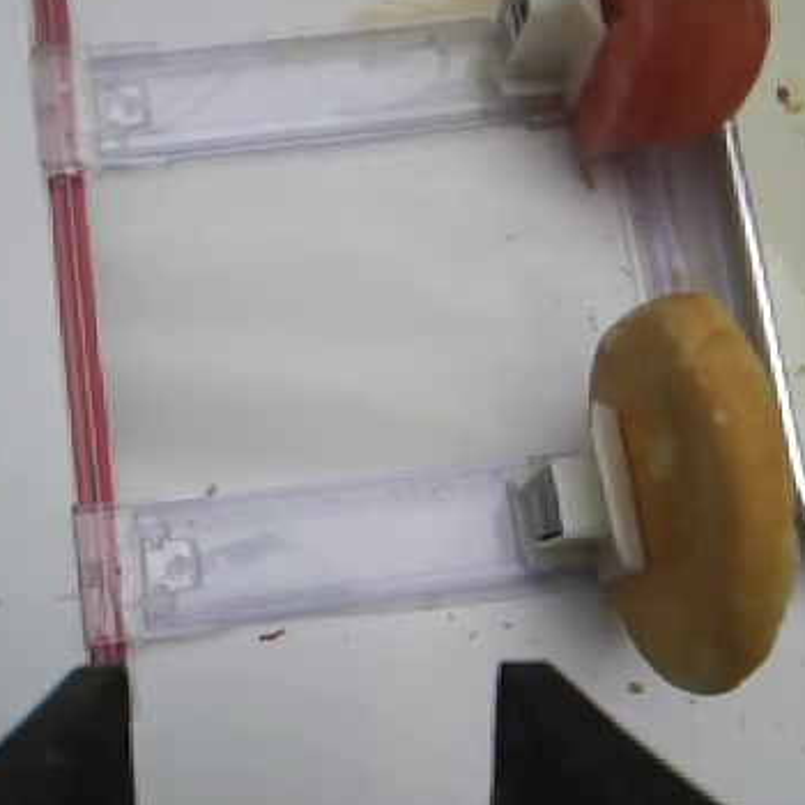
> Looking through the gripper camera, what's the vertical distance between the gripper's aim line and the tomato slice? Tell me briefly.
0.068 metres up relative to the gripper axis.
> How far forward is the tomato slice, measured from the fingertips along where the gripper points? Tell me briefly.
0.201 metres.
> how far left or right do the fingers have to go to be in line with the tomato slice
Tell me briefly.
It's 0.096 metres to the right.
